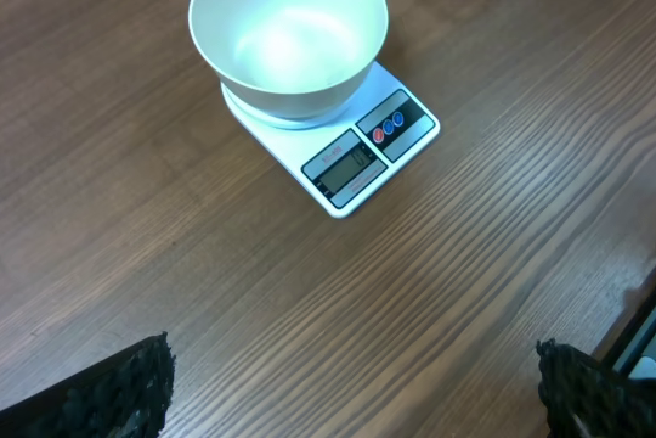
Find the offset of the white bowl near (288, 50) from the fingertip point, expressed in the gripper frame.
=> 7.6 centimetres to the left, then 5.1 centimetres up, then 35.8 centimetres forward
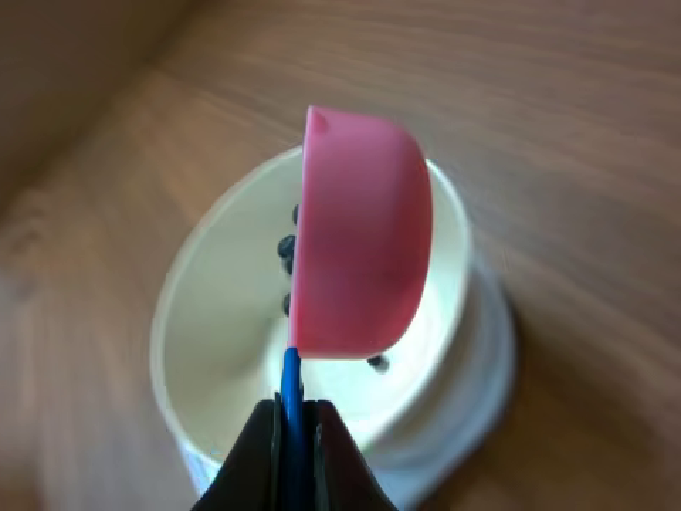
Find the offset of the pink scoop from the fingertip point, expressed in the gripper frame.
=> 1.6 centimetres to the right, then 2.9 centimetres up, then 3.1 centimetres forward
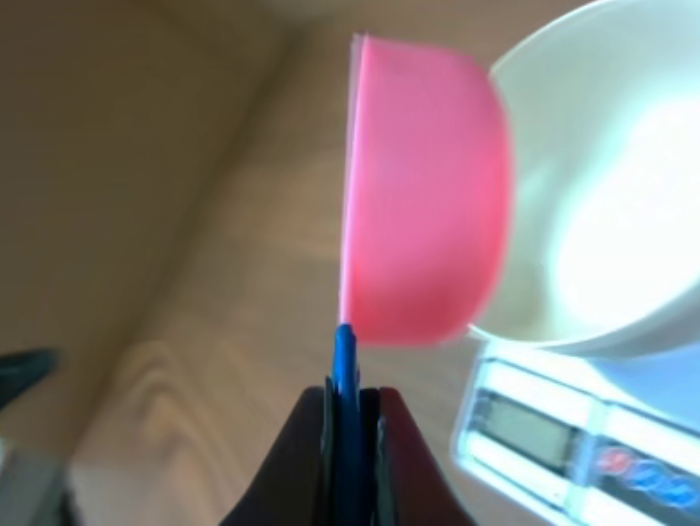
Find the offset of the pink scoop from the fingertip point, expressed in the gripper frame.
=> 1.4 centimetres to the right, then 3.0 centimetres up, then 2.8 centimetres forward
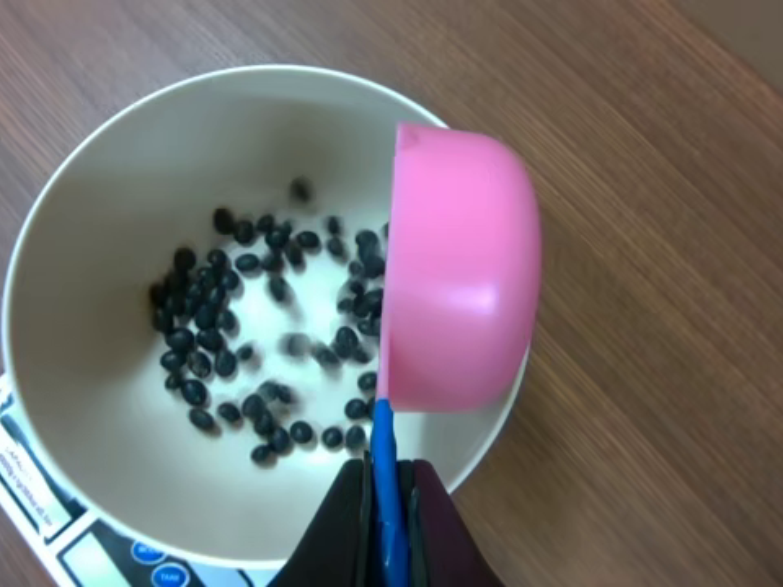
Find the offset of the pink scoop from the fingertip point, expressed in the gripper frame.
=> 1.5 centimetres to the right, then 2.7 centimetres up, then 2.9 centimetres forward
